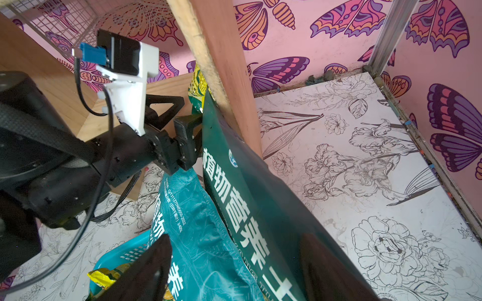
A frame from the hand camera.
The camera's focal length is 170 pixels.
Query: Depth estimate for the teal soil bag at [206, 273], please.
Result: 0.171 meters
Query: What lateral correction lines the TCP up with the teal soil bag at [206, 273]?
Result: left 0.031 meters
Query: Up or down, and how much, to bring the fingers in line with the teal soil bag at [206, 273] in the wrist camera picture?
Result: down 0.094 meters
